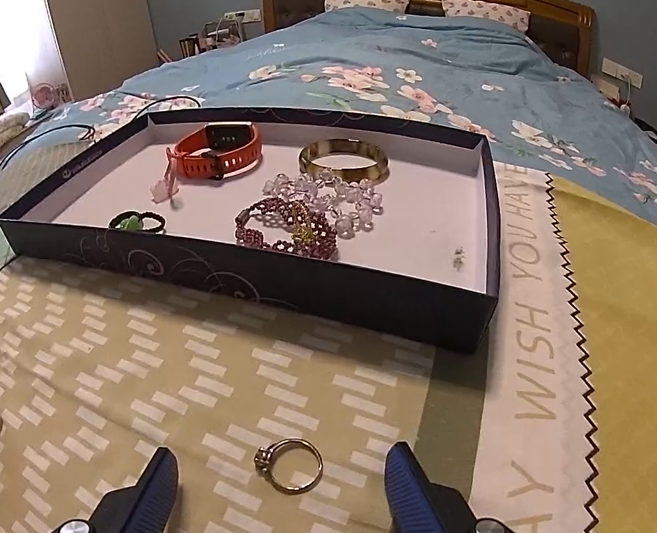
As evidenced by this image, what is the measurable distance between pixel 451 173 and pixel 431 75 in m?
0.746

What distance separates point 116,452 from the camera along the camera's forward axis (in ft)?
0.380

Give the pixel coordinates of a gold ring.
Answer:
[290, 465]

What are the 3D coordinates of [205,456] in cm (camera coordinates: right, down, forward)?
(-4.1, 6.3, 11.7)

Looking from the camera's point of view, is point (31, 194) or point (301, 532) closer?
point (301, 532)

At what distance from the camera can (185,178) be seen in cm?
27.5

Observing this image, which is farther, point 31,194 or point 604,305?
point 31,194

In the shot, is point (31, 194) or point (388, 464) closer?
point (388, 464)

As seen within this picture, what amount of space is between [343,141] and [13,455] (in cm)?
28.8

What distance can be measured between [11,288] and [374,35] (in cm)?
152.6

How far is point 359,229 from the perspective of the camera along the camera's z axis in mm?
218

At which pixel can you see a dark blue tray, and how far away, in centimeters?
(251,283), 16.7 centimeters

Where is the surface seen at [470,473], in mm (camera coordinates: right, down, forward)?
(49, 65, 113)

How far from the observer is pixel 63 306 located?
0.580ft

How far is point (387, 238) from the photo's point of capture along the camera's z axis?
21.3 cm

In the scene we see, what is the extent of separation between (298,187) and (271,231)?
1.84 inches

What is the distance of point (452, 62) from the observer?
1181mm

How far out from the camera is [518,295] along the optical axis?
182 millimetres

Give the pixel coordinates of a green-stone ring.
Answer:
(134, 223)

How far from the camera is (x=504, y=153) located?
0.524m

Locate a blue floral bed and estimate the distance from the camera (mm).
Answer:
(374, 63), 838 mm
